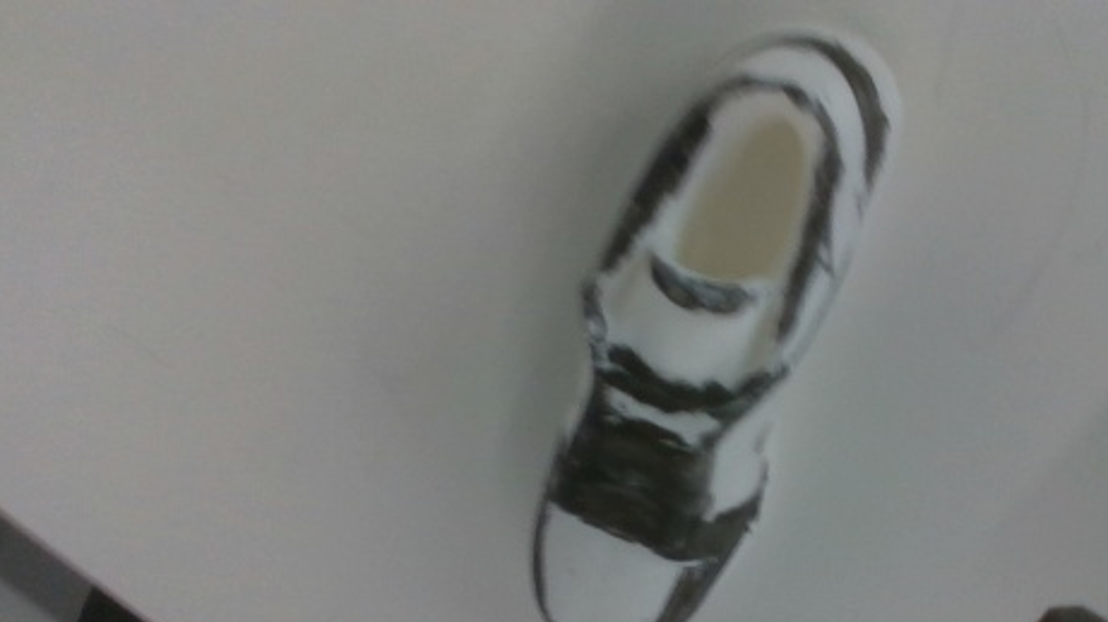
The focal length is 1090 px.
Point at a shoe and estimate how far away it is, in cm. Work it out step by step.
Location: (707, 291)
Edge pixels: (584, 299), (787, 371)
Span in pixels = √((787 − 584)² + (371 − 299)²) = 215 px
Physical span ≈ 4.6 cm
Distance = focal length × physical span ÷ span in pixels = 1090 × 4.6 ÷ 215 = 23.3 cm
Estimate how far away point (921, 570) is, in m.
0.295
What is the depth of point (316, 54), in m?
0.300
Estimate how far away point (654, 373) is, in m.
0.230
